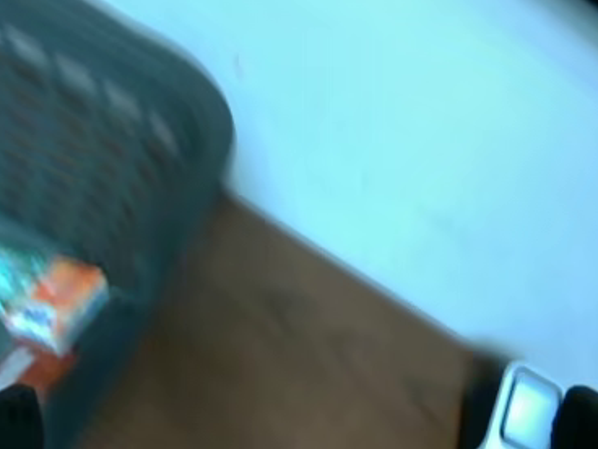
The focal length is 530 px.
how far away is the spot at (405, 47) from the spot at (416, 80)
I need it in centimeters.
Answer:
3.2 cm
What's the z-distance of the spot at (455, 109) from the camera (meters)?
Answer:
0.491 m
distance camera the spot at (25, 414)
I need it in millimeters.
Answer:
96 mm
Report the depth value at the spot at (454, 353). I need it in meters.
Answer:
0.683 m
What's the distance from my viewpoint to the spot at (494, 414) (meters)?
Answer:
0.568 m
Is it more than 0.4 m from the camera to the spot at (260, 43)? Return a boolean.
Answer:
true
